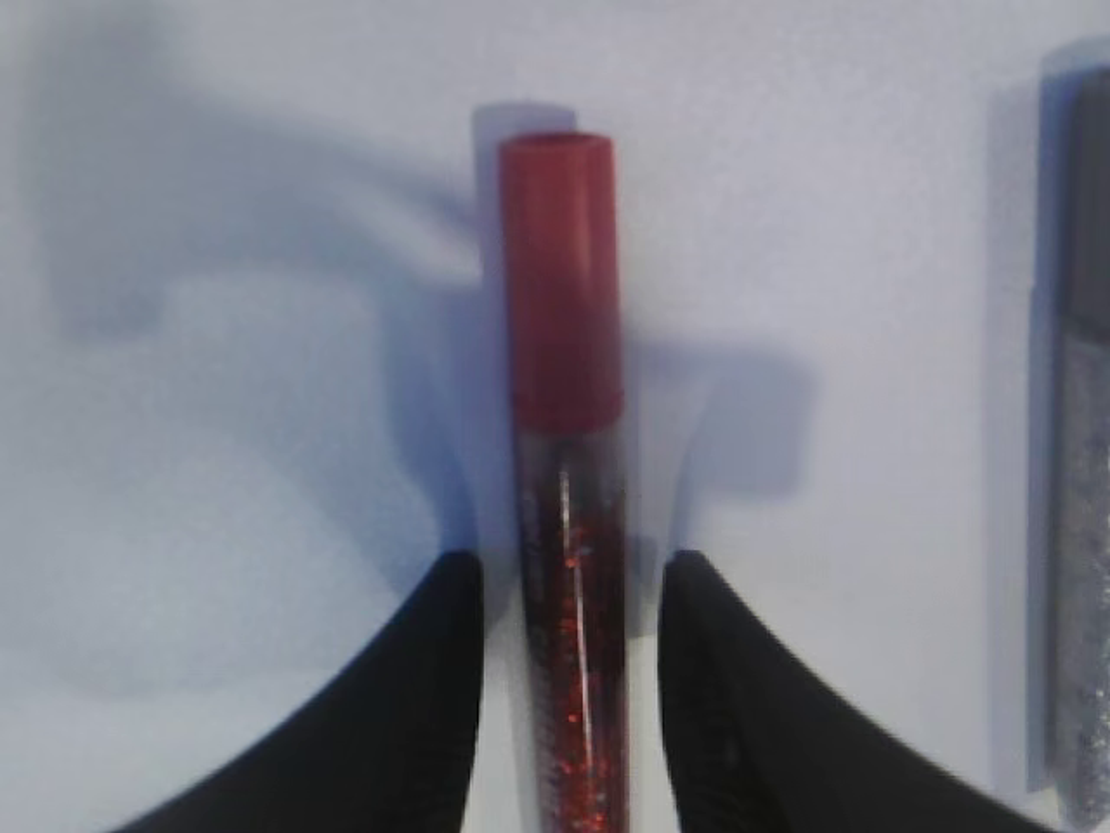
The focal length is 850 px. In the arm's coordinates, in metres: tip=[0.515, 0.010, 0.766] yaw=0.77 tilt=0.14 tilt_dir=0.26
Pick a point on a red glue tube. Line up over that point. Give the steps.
Red glue tube: at (568, 504)
Spot straight below the gripper: (571, 613)
Error right in the image ≈ -0.002 m
Error up in the image ≈ 0.024 m
Image right, in the arm's axes = (cos(yaw), sin(yaw)) = (cos(0.77), sin(0.77)) = (0.718, 0.696)
Image up, in the arm's axes = (-sin(yaw), cos(yaw)) = (-0.696, 0.718)
Move = error right × image right + error up × image up = -0.002 × (0.718, 0.696) + 0.024 × (-0.696, 0.718) = (-0.018, 0.016) m
Goal = tip + move = (0.515, 0.010) + (-0.018, 0.016) = (0.497, 0.026) m
Length of the move = √((-0.018)² + 0.016²) = 0.024 m
Lined up before moving (within 0.02 m)? 0.024 ≥ 0.02, so no
